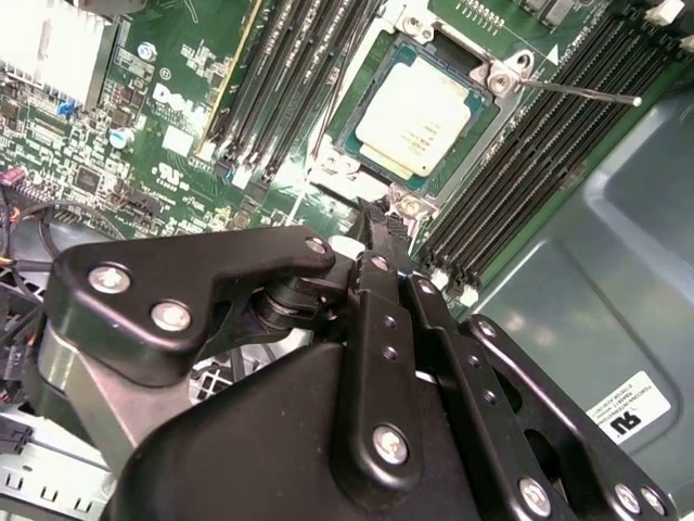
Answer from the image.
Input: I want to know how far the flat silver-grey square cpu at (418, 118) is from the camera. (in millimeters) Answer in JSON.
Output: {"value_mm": 196}
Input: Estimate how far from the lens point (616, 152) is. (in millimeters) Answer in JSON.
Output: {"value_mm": 206}
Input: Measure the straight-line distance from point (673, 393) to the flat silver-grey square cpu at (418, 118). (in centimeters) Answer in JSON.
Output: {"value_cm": 14.2}
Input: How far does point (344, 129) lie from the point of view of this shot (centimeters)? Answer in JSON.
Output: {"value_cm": 20.6}
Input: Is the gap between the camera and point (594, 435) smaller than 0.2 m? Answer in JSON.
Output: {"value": true}
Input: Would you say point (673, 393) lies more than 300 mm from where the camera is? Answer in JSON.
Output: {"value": false}
